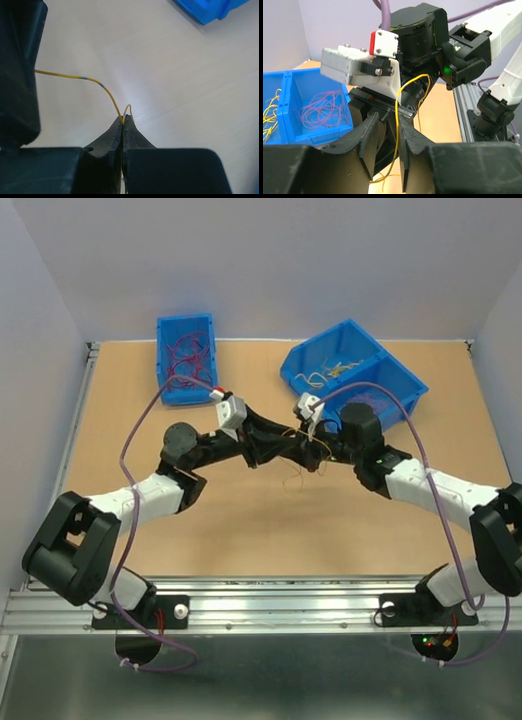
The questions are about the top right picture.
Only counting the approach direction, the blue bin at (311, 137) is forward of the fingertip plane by 3.2 in.
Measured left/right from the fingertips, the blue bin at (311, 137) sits 7.3 in left.
